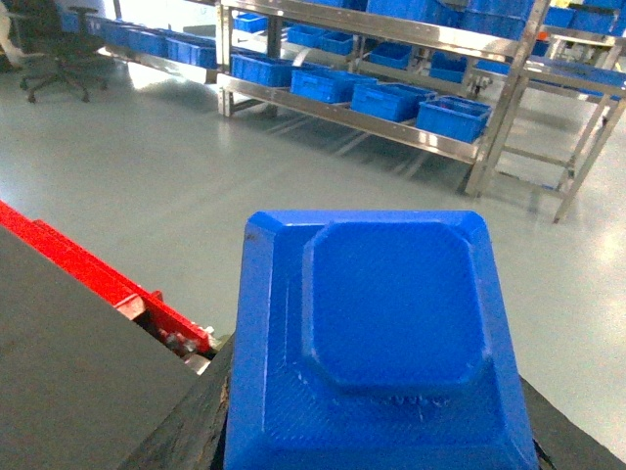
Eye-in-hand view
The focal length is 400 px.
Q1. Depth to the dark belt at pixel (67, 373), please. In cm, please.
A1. Estimated at 36.0 centimetres.

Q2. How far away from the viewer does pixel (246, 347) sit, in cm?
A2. It's roughly 6.5 centimetres from the lens.

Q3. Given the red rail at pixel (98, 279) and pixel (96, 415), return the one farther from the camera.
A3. The red rail at pixel (98, 279) is deeper.

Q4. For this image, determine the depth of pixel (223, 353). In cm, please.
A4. Roughly 7.9 centimetres from the viewpoint.

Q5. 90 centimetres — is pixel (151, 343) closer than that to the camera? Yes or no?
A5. Yes.

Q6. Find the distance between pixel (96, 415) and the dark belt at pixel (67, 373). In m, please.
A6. Roughly 0.057 metres in a straight line.

